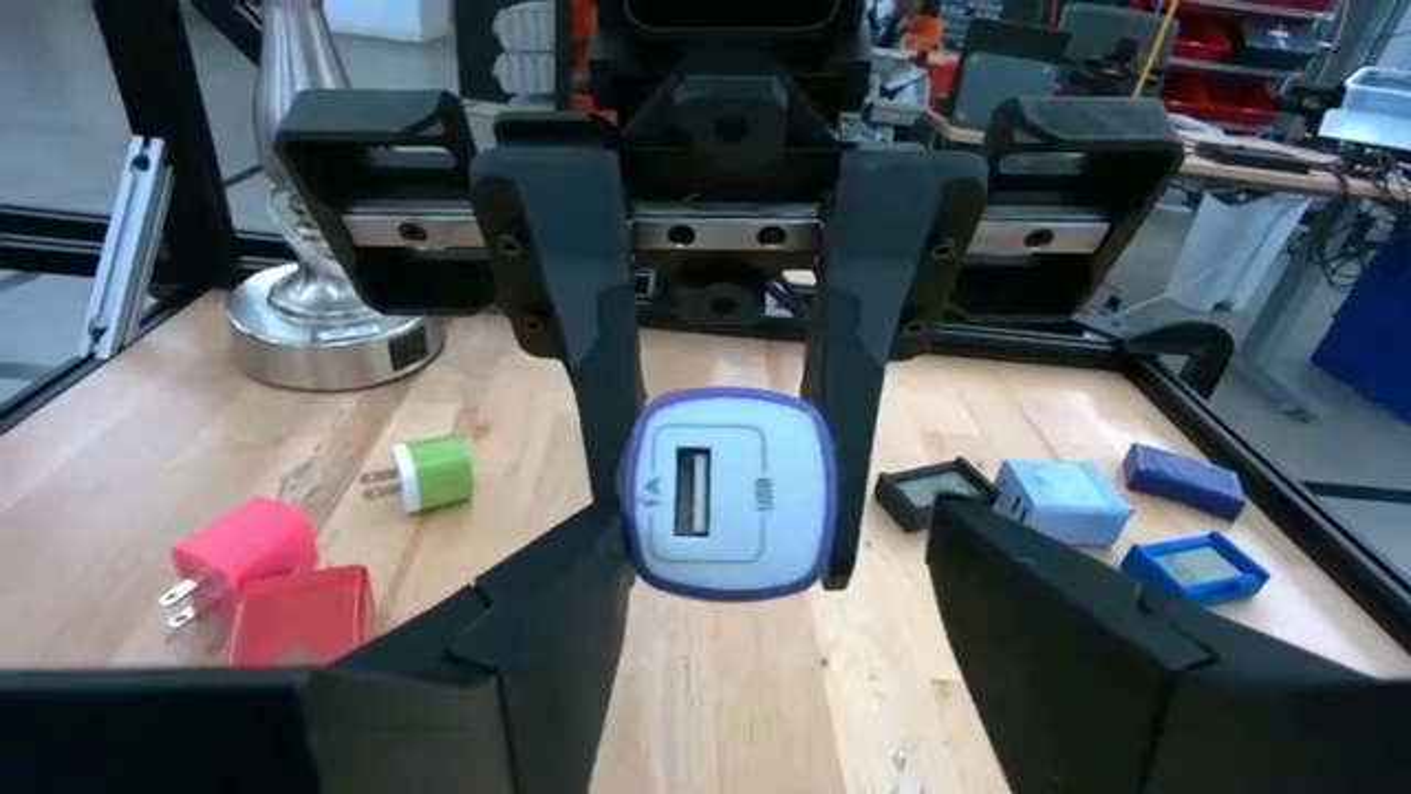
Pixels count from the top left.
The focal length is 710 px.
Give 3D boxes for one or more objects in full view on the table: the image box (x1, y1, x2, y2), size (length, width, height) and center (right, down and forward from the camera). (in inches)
1. red usb wall charger: [159, 496, 317, 629]; [2.0, 1.5, 1.4]; [-7.2, 2.7, 11.0] in

